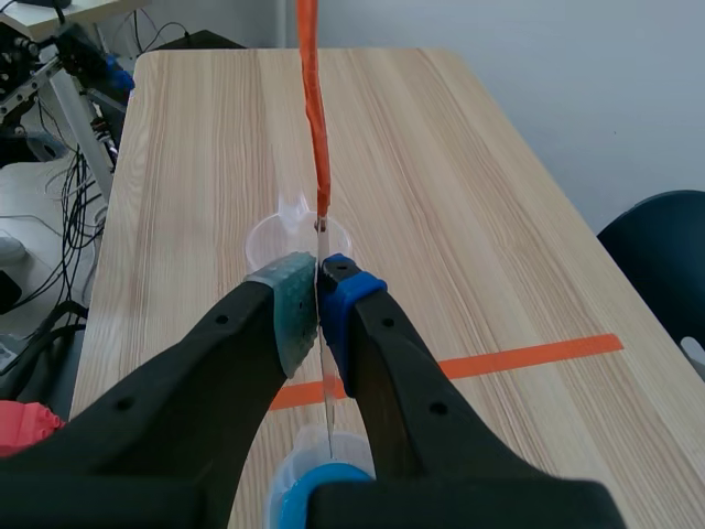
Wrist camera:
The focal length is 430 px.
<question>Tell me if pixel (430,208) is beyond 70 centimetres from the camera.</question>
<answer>Nope</answer>
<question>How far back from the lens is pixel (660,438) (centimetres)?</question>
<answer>Approximately 39.5 centimetres</answer>
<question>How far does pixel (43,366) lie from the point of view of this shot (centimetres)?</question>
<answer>Approximately 60.6 centimetres</answer>
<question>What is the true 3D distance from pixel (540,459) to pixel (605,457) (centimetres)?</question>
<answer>Approximately 6.1 centimetres</answer>
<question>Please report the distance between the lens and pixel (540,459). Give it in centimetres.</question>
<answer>Approximately 37.6 centimetres</answer>
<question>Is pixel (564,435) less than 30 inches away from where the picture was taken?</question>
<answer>Yep</answer>
